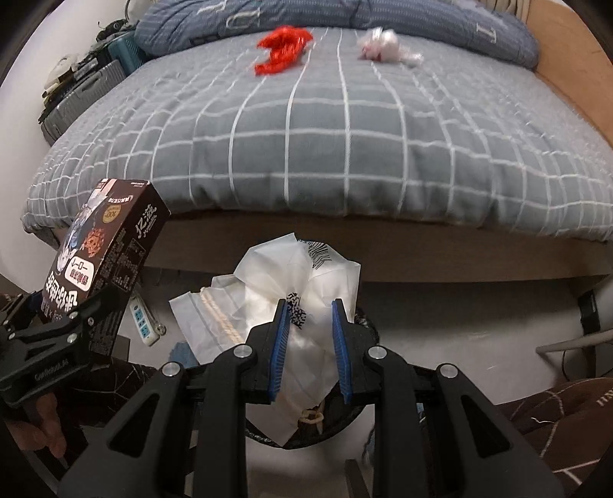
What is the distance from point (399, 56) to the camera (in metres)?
0.26

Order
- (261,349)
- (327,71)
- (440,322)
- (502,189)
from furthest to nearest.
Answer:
1. (440,322)
2. (327,71)
3. (502,189)
4. (261,349)

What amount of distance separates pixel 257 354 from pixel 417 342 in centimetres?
61.1

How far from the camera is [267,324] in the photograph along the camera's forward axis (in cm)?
9.3

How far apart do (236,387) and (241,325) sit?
0.182ft

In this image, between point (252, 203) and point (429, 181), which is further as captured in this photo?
point (252, 203)

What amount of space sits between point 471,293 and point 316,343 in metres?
0.71

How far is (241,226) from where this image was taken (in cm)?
27.0

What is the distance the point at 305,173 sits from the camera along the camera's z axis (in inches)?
7.21

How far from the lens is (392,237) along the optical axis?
0.882 ft

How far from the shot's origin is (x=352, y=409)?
28.6 cm

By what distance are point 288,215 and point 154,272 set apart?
0.72 meters

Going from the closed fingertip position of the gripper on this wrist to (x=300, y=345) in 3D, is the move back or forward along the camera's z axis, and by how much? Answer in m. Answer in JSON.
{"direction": "back", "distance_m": 0.021}

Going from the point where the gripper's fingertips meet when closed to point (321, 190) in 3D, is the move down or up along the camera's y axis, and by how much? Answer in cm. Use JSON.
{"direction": "up", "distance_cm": 8.5}

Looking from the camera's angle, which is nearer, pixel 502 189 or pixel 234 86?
pixel 502 189

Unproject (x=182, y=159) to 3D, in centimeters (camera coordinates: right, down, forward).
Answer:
(-12.4, -8.6, 18.9)

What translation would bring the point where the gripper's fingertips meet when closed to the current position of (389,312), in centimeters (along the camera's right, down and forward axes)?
(21.0, 13.6, 47.9)

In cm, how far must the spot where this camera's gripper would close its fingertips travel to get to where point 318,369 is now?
3.1

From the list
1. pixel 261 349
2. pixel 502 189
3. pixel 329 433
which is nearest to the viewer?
pixel 261 349

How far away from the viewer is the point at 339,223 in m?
0.26

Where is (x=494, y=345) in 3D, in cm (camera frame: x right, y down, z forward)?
(55.9, 29.4, 51.8)

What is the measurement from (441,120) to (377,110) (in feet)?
0.22

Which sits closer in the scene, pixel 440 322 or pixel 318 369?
pixel 318 369

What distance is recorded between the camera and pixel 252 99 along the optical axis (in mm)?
198

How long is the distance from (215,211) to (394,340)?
541 mm

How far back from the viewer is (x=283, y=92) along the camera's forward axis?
194 millimetres

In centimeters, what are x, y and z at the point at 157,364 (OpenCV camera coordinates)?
(-48.2, 35.6, 55.5)
